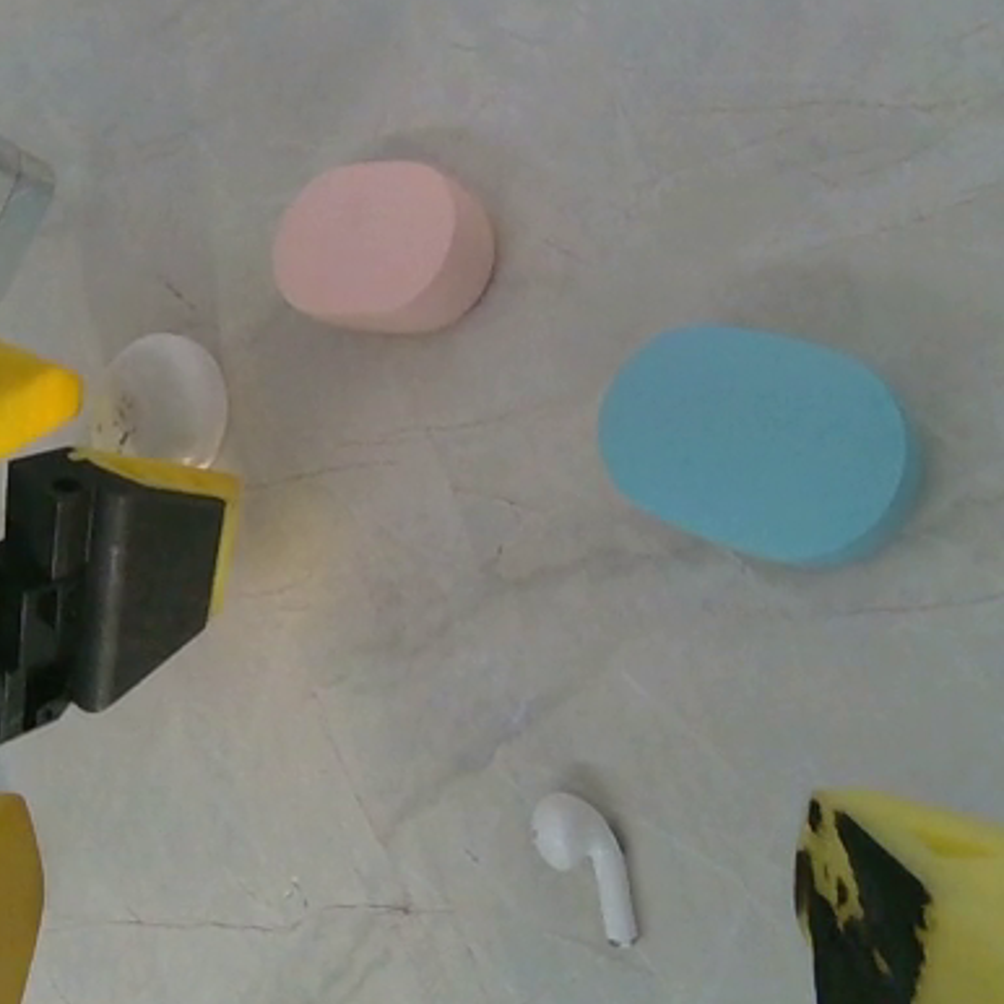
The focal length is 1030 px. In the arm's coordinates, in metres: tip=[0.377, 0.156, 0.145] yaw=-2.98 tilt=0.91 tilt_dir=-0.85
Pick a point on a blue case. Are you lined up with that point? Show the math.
Blue case: at (763, 440)
Going straight down, the gripper lands at: (798, 789)
Offset right in the image ≈ 0.008 m (measured parallel to the ground, though from here the point appears left of the landing spot)
Offset up in the image ≈ 0.063 m
Image right, in the arm's axes = (cos(yaw), sin(yaw)) = (cos(-2.98), sin(-2.98)) = (-0.987, -0.161)
Image up, in the arm's axes = (-sin(yaw), cos(yaw)) = (0.161, -0.987)
Move = offset right * image right + offset up * image up = 0.008 * (-0.987, -0.161) + 0.063 * (0.161, -0.987) = (0.002, -0.063) m
Goal = tip + move = (0.377, 0.156) + (0.002, -0.063) = (0.379, 0.093) m
Distance to move = sqrt(0.002^2 + (-0.063)^2) = 0.063 m
Lined up (within 0.02 m)? 0.063 >= 0.02, so no
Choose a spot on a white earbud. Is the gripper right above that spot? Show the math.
White earbud: at (570, 828)
Going straight down, the gripper lands at: (798, 789)
Offset right in the image ≈ -0.046 m
Offset up in the image ≈ -0.008 m
Image right, in the arm's axes = (cos(yaw), sin(yaw)) = (cos(-2.98), sin(-2.98)) = (-0.987, -0.161)
Image up, in the arm's axes = (-sin(yaw), cos(yaw)) = (0.161, -0.987)
Move = offset right * image right + offset up * image up = -0.046 * (-0.987, -0.161) + (-0.008) * (0.161, -0.987) = (0.044, 0.015) m
Goal = tip + move = (0.377, 0.156) + (0.044, 0.015) = (0.421, 0.171) m
Distance to move = sqrt(0.044^2 + 0.015^2) = 0.046 m
Lined up (within 0.02 m)? 0.046 >= 0.02, so no
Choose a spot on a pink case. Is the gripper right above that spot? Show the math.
Pink case: at (386, 245)
Going straight down, the gripper lands at: (798, 789)
Offset right in the image ≈ -0.077 m
Offset up in the image ≈ 0.128 m
Image right, in the arm's axes = (cos(yaw), sin(yaw)) = (cos(-2.98), sin(-2.98)) = (-0.987, -0.161)
Image up, in the arm's axes = (-sin(yaw), cos(yaw)) = (0.161, -0.987)
Move = offset right * image right + offset up * image up = -0.077 * (-0.987, -0.161) + 0.128 * (0.161, -0.987) = (0.097, -0.114) m
Goal = tip + move = (0.377, 0.156) + (0.097, -0.114) = (0.474, 0.042) m
Distance to move = sqrt(0.097^2 + (-0.114)^2) = 0.150 m
Lined up (within 0.02 m)? 0.150 >= 0.02, so no
